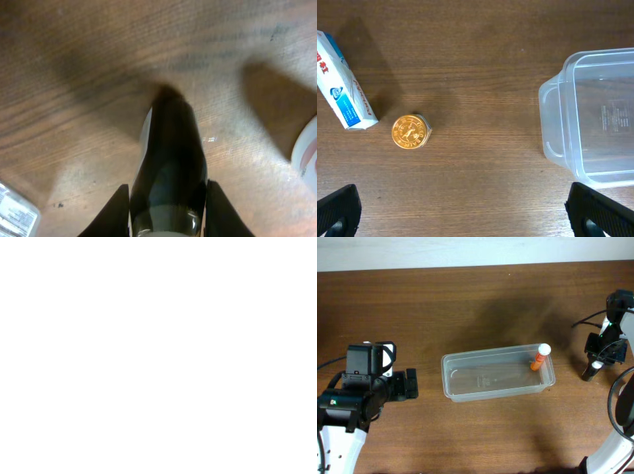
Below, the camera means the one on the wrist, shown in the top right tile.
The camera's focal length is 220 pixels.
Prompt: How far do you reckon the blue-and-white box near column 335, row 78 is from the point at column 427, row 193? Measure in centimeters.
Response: 18.0 centimeters

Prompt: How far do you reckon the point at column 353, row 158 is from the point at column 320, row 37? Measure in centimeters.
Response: 15.3 centimeters

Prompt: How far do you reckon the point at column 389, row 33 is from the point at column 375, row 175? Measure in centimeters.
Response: 19.4 centimeters

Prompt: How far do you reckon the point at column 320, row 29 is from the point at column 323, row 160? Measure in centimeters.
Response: 17.8 centimeters

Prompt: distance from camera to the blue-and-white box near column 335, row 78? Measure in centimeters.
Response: 23.4 centimeters

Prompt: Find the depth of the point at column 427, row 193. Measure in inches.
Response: 11.2 inches

